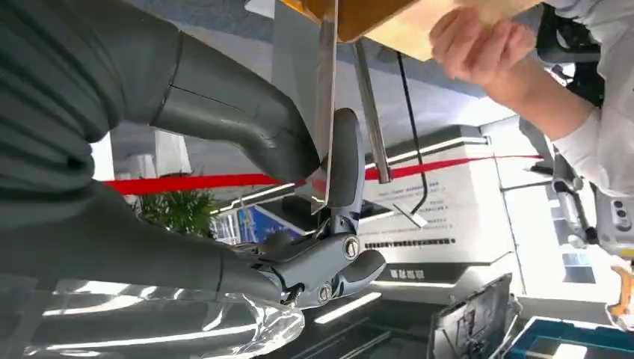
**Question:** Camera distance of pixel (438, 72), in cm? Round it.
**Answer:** about 279 cm

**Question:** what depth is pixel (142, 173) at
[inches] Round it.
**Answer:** about 133 in

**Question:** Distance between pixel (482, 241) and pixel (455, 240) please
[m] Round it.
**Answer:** about 0.41 m

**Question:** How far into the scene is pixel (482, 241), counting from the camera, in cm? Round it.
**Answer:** about 489 cm

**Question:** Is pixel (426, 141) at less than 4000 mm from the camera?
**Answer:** no

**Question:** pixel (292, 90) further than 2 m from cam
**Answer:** no

